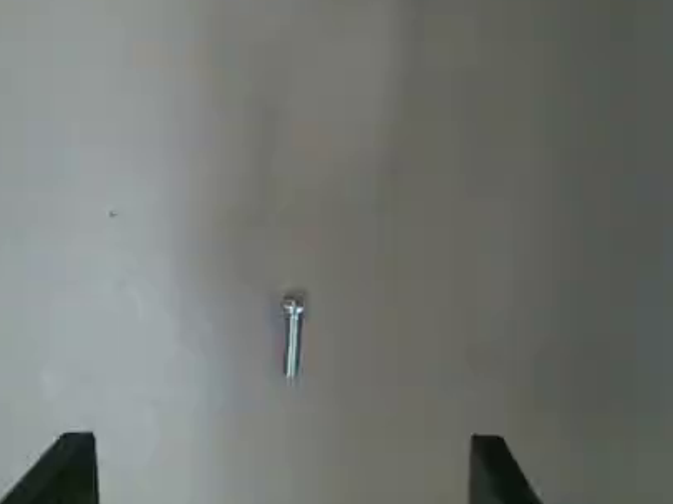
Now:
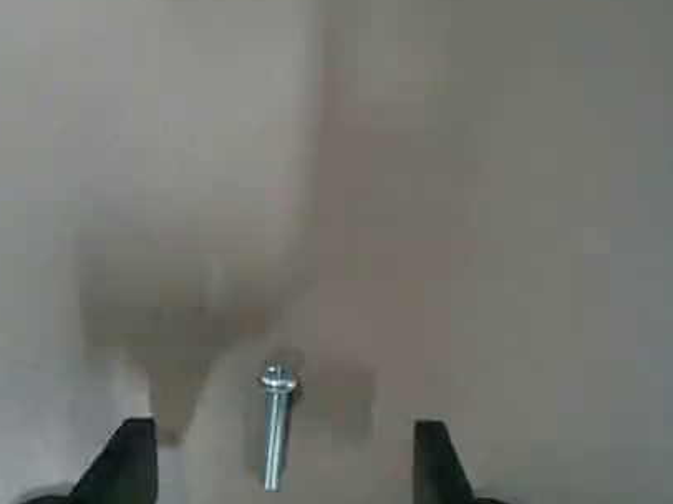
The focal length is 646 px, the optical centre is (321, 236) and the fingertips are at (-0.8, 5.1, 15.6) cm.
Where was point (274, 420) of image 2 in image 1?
[292, 335]
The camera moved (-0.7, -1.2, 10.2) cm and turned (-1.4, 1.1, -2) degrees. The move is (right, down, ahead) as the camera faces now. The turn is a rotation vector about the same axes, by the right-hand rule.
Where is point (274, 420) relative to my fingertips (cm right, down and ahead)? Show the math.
In image 1: (292, 335)
Lens distortion: small
Corrected for the turn = (292, 335) rotated by (1.4, -1.1, 2) degrees = (277, 318)
Disparity in y = 318 - 420 = -102 px
Pixels from centre = 318 - 236 = 82 px
Depth = (focal length * move down - pixels from centre * move ahead) / disparity = (646 * (-1.2) - 82 * 10.2) / (-102) = (-775.2 - 836.4) / (-102) = -1611.6 / (-102) = 15.8 cm
Right of the camera = (x - centre x) * depth / focal length = (274 - 321) * 15.8 / 646 = -1.1 cm
Down from the camera = (y - centre y) * depth / focal length = (420 - 236) * 15.8 / 646 = 4.5 cm
Offset = (right, down, depth) - fingertips = (-1.1, 4.5, 15.8) - (-0.8, 5.1, 15.6) = (-0.3, -0.6, 0.2) cm
Between the fingers? yes
